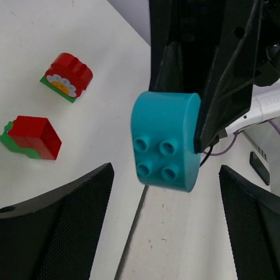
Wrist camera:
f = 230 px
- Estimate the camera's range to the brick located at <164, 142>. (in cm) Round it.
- 12 cm.
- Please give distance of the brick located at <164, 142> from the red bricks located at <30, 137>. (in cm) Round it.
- 24 cm.
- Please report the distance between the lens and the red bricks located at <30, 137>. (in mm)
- 282 mm.
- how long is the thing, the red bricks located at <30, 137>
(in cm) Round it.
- 7 cm.
